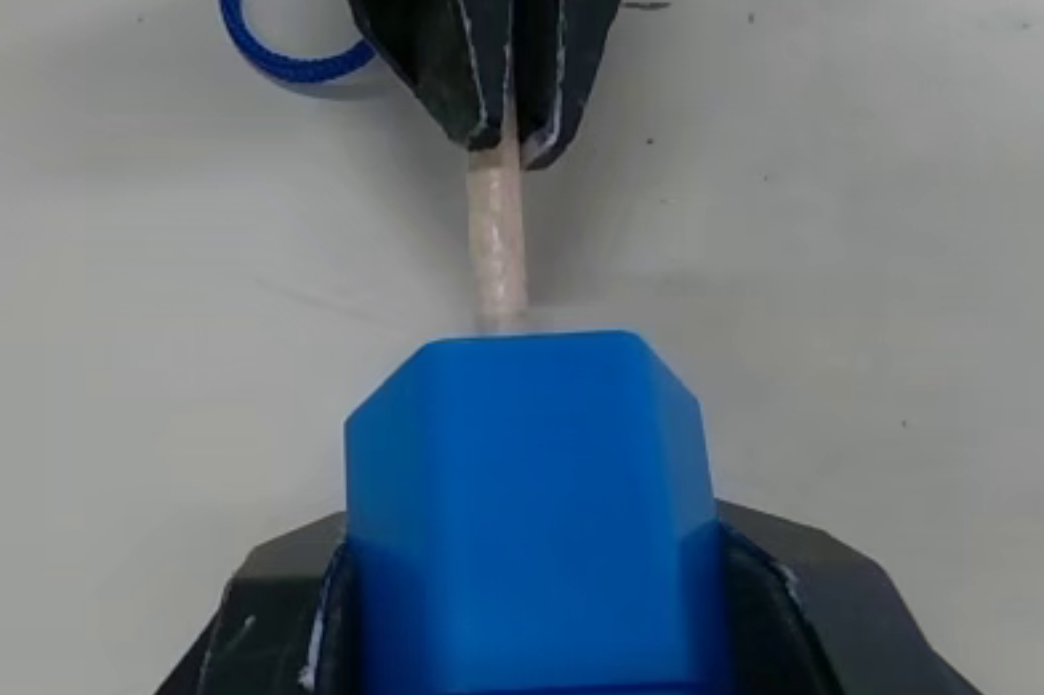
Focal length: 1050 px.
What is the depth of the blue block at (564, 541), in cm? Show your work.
True size: about 2.9 cm
Edges: (357, 559), (718, 529)
Apparent size = sqrt((718 - 357)^2 + (559 - 529)^2) = 362 px
Depth = focal length * true size / apparent size = 1050 * 2.9 / 362 = 8.4 cm
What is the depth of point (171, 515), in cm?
10.4
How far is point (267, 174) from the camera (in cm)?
12.0
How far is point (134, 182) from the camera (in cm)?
12.1
